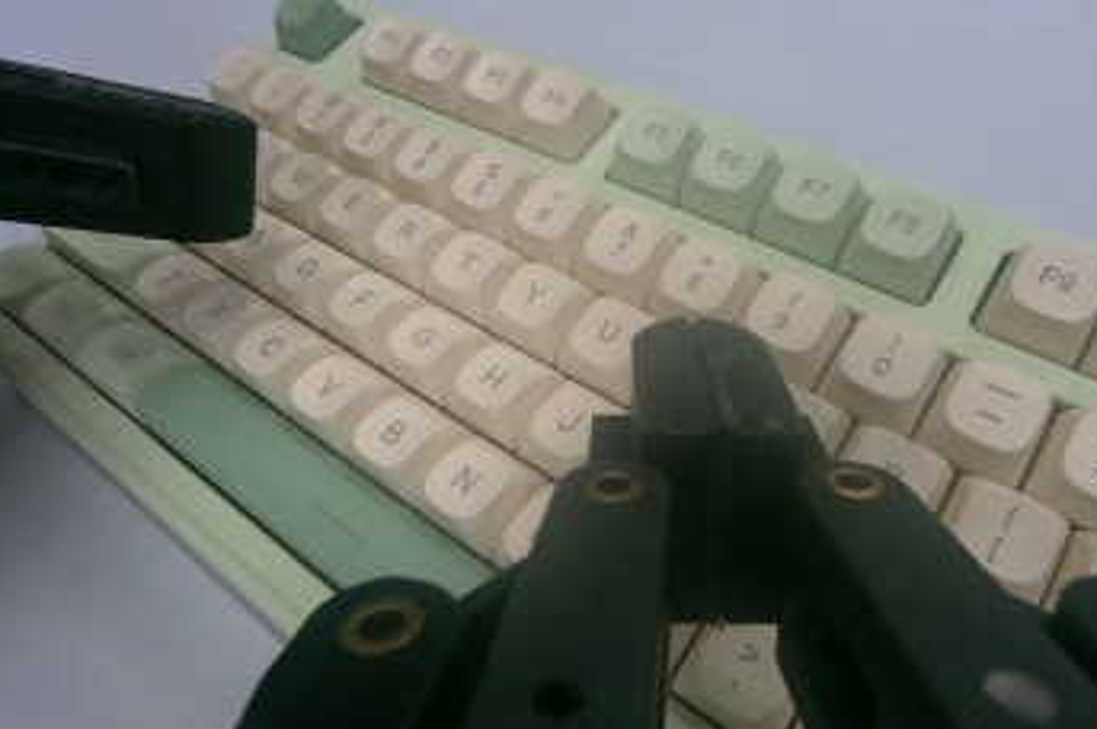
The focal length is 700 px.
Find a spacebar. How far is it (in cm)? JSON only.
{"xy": [305, 493], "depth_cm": 12.7}
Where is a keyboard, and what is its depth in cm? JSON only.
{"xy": [334, 378], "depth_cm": 13.8}
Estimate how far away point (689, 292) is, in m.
0.13
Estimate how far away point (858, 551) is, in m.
0.06
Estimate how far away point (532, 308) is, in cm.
13.9
